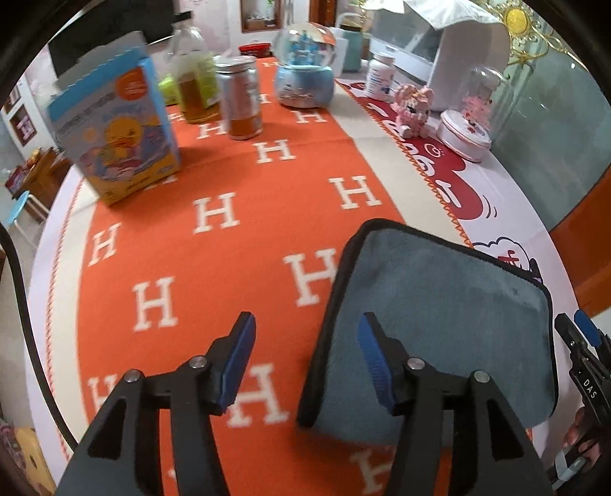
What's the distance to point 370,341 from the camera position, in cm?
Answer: 9.8 centimeters.
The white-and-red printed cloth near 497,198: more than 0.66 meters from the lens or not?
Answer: nope
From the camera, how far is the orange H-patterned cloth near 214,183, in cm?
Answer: Estimated at 24.2 centimeters.
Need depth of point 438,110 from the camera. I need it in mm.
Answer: It's 340 millimeters away.
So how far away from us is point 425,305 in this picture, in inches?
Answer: The camera is 6.9 inches from point 425,305.
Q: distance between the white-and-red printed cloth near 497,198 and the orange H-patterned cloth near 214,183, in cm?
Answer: Around 40.3 centimeters.
